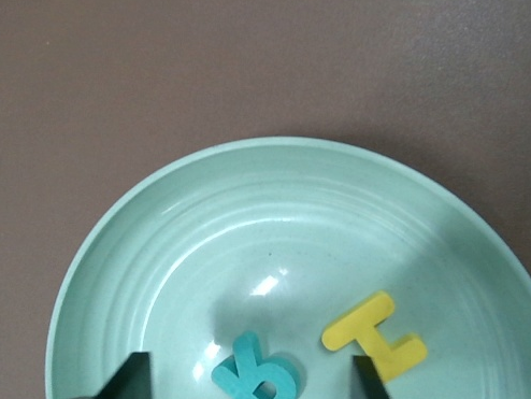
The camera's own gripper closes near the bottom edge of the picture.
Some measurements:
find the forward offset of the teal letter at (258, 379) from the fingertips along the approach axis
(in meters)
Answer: 0.009 m
